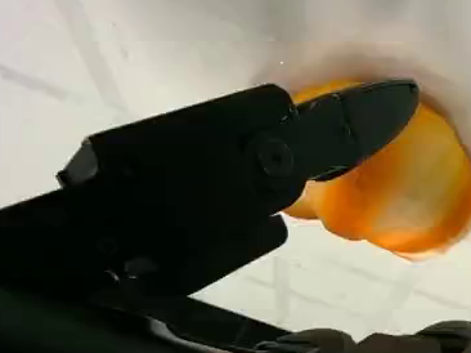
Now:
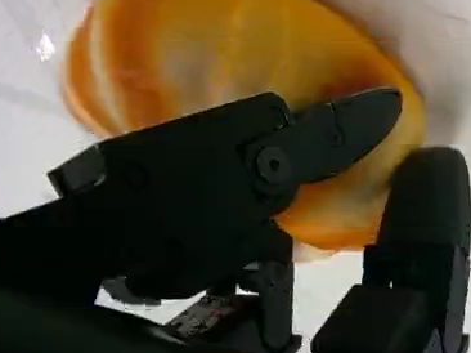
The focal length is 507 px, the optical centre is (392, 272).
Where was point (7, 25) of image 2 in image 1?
[64, 43]
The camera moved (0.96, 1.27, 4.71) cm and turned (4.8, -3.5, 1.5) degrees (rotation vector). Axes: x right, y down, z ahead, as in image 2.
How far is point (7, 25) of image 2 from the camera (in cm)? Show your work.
Same point in image 1: (64, 43)
Lens distortion: too large to triangulate
Estimated depth ≈ 17.4 cm
